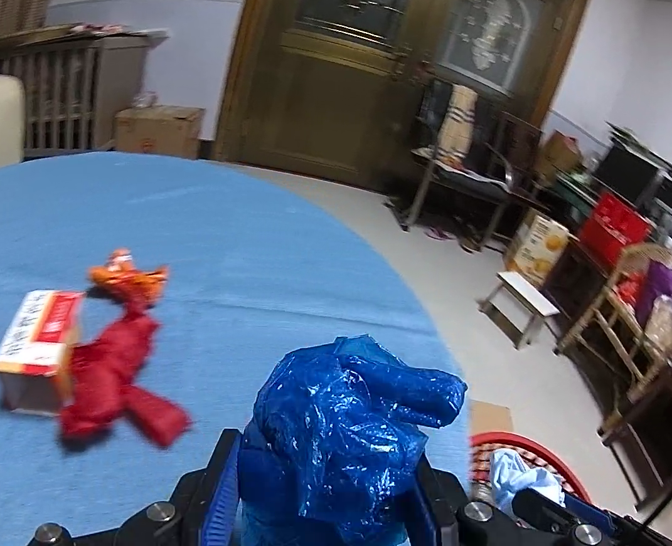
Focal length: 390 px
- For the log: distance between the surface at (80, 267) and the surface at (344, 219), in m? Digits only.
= 1.91
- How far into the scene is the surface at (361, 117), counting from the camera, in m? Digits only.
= 2.52
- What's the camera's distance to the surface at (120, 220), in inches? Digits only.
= 17
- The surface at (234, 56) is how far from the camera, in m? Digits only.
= 2.15
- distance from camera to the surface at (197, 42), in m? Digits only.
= 2.05
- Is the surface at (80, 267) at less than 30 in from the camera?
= yes
